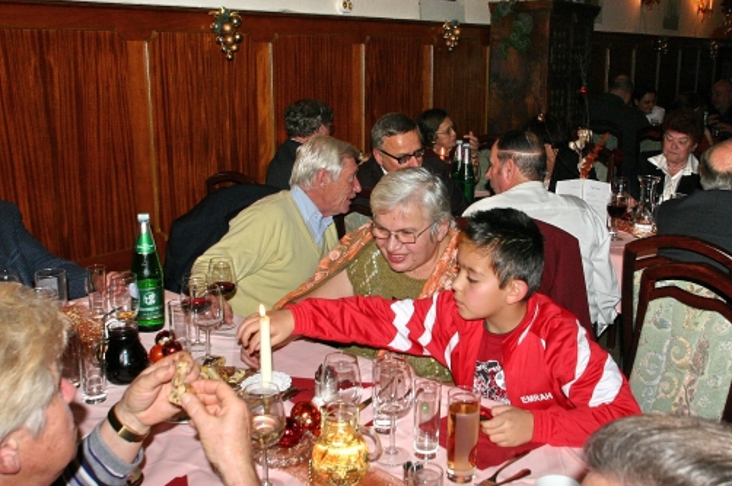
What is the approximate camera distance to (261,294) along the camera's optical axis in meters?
2.95

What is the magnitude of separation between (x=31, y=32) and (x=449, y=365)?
3.26 metres

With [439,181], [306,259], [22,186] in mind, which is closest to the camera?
[439,181]

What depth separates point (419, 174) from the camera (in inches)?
92.9

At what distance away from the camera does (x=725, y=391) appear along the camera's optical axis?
213 centimetres

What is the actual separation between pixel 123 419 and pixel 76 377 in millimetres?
568

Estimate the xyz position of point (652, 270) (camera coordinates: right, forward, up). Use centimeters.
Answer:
(97, 222, -9)

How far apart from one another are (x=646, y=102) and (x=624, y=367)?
7492 millimetres

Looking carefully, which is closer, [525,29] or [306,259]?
[306,259]

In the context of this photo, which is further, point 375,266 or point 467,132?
point 467,132

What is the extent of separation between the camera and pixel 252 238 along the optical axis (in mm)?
2809

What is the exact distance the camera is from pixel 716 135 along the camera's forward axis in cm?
724

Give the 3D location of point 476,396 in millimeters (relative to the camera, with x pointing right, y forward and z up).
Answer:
(245, 1485, -338)

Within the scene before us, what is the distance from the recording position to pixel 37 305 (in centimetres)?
112

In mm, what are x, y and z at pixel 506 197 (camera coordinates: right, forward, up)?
(630, 2952, 203)

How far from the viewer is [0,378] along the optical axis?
1.01m

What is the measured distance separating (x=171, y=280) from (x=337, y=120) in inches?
120

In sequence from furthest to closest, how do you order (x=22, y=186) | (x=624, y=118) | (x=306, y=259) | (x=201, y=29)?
(x=624, y=118) → (x=201, y=29) → (x=22, y=186) → (x=306, y=259)

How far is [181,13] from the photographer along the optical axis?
4.58 m

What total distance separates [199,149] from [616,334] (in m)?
3.25

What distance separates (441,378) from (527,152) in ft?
4.44

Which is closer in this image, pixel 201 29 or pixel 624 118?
pixel 201 29

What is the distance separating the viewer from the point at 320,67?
221 inches
